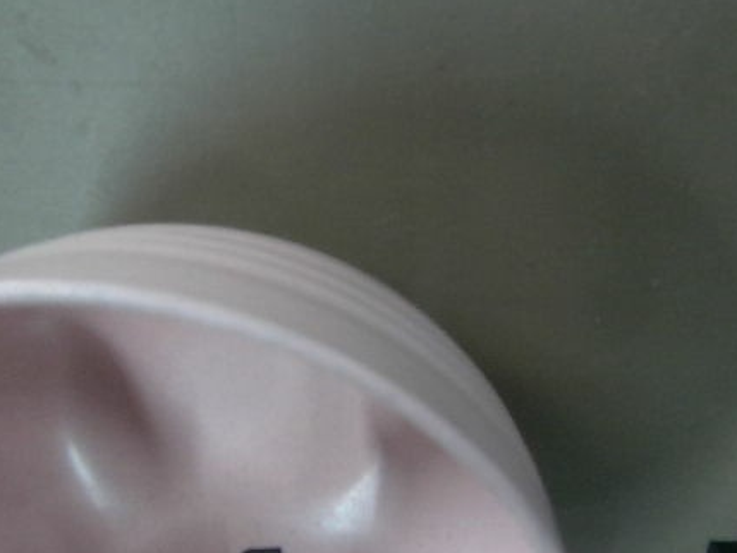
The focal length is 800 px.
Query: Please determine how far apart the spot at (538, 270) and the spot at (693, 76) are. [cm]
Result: 4.1 cm
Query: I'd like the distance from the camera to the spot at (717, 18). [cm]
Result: 11.6 cm
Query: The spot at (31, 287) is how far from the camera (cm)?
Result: 9.0 cm
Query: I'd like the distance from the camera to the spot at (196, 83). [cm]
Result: 13.5 cm
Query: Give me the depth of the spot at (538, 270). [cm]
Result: 14.0 cm
